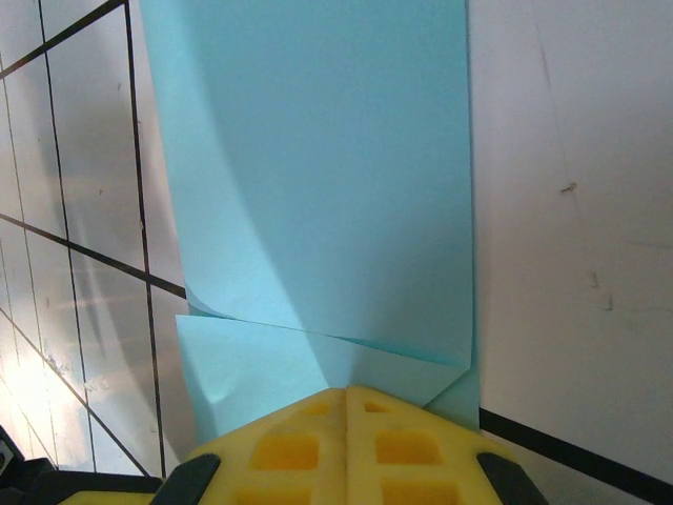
Please tell me whether the spot at pixel 331,412 or the spot at pixel 204,340 is farther from the camera. Tell me briefly. Looks like the spot at pixel 204,340.
Depth estimate for the spot at pixel 430,210, please. No need to be exact. Tell me briefly. Around 7cm.
Depth estimate for the spot at pixel 267,235, please. No need to be exact. Tell me briefly. Somewhere near 11cm.
